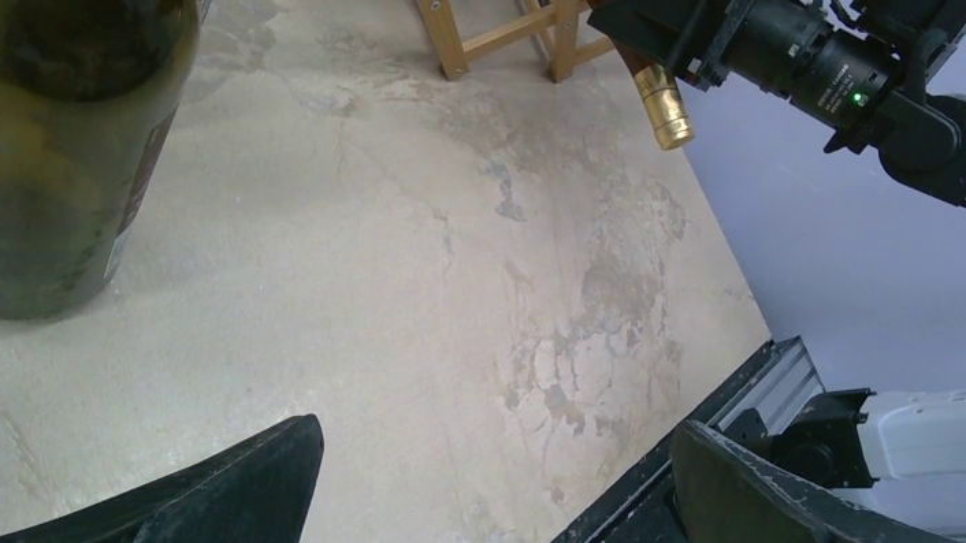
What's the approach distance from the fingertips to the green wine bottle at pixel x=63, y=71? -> 0.065 metres
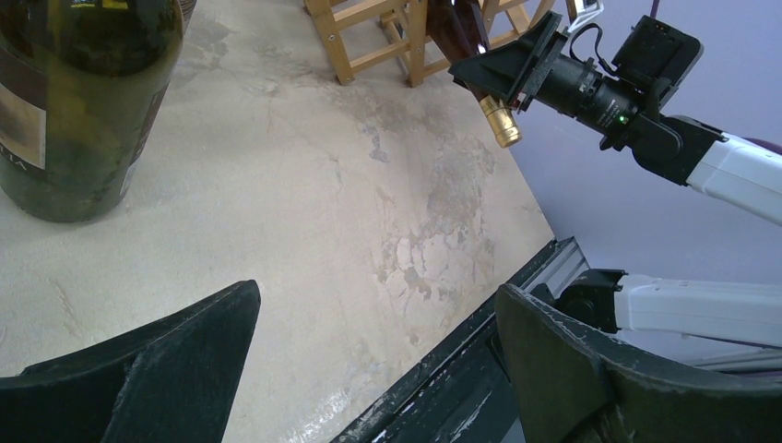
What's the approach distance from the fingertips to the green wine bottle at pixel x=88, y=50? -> 0.080 metres
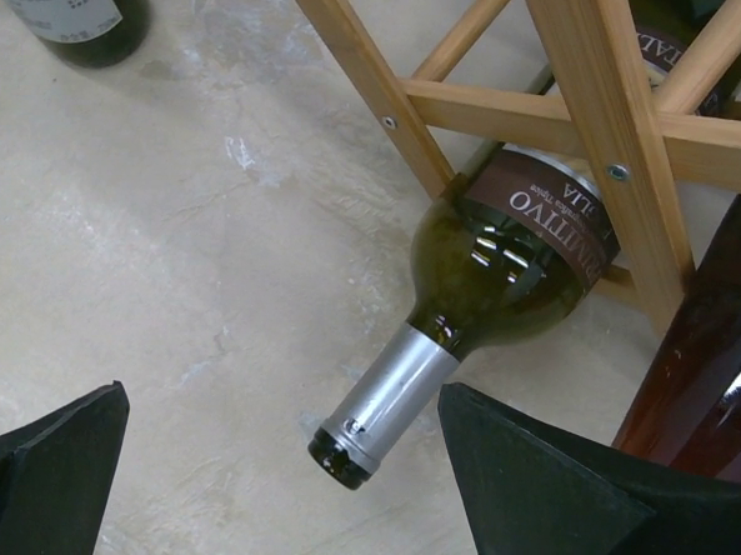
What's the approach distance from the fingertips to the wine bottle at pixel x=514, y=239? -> 0.075 metres
